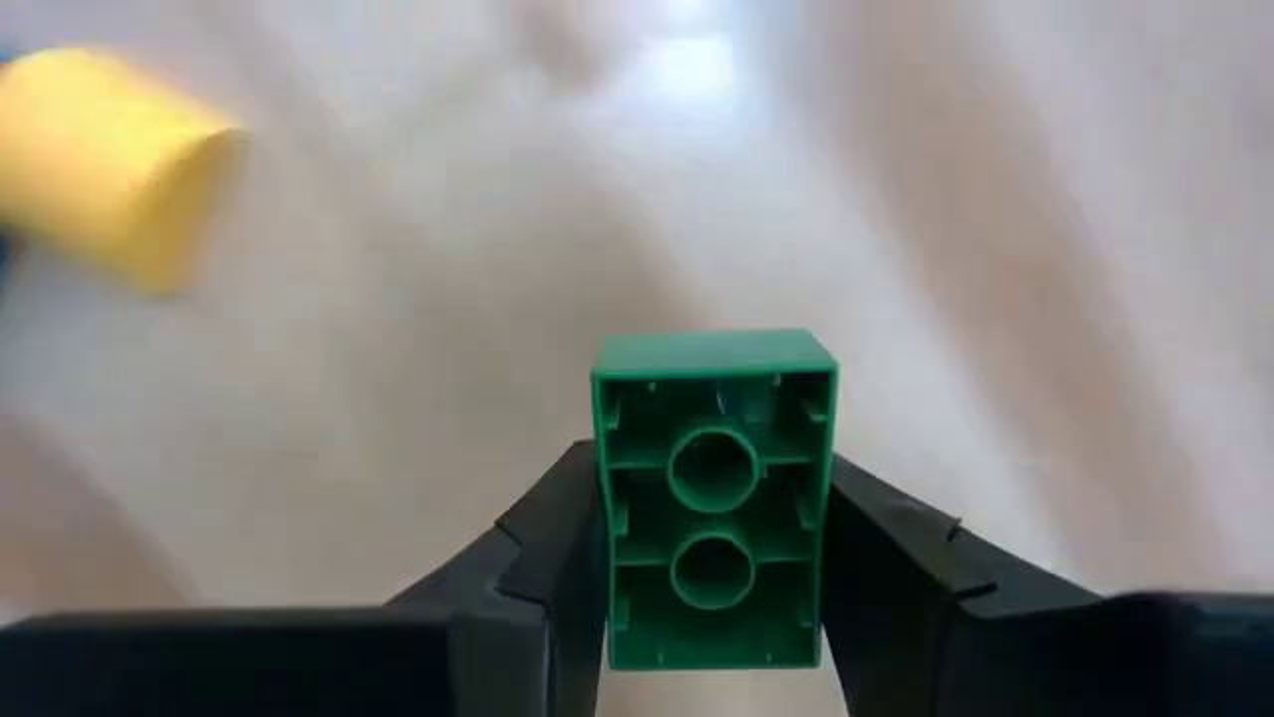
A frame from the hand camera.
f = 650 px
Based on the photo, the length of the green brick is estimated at 0.050m.
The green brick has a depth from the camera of 0.088m.
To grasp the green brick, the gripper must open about 0.030m.
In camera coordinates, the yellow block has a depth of 0.116m.
